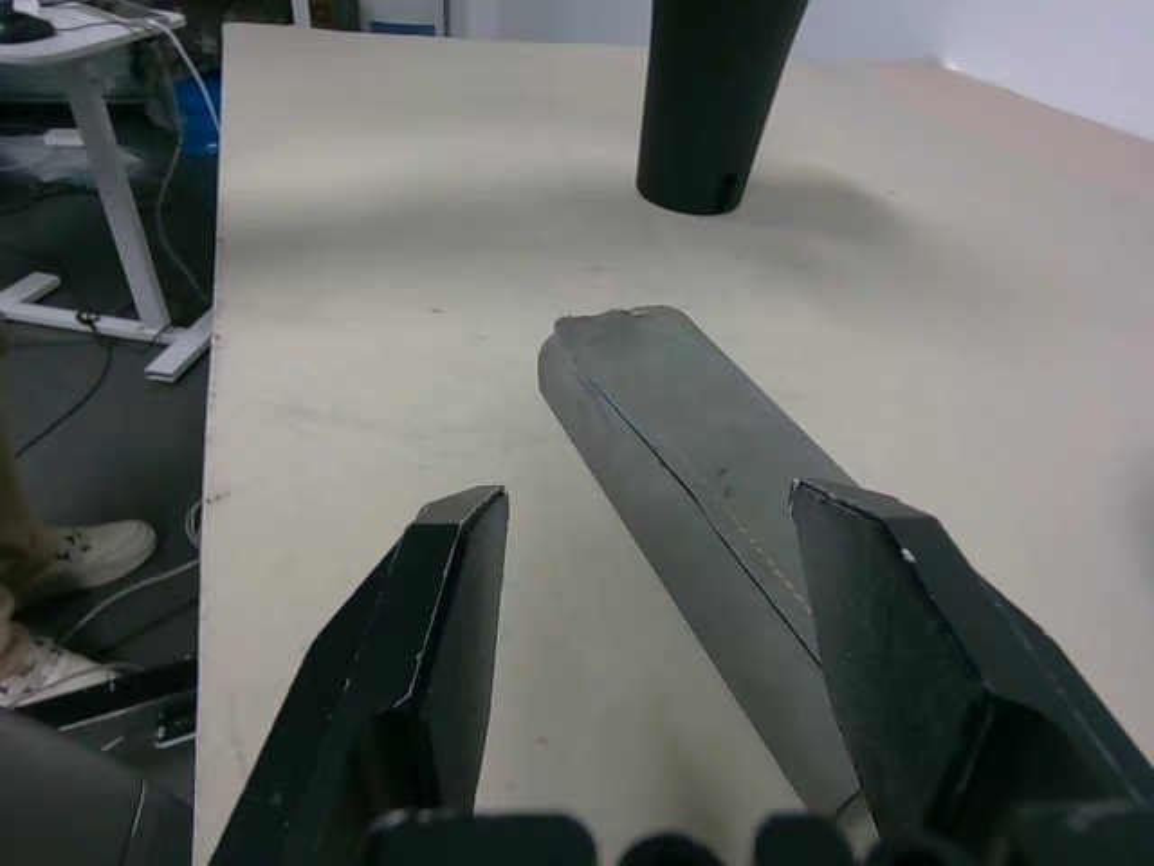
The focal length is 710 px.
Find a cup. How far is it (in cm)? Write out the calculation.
Position in the image: (714, 98)
Endpoints: (645, 98), (770, 109)
Apparent size = √((770 − 645)² + (109 − 98)²) = 125 px
True size ≈ 6.2 cm
Depth = focal length × true size / apparent size = 710 × 6.2 / 125 = 35.2 cm
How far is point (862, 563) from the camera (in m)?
0.081
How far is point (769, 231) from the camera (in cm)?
36.4
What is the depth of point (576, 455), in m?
0.217
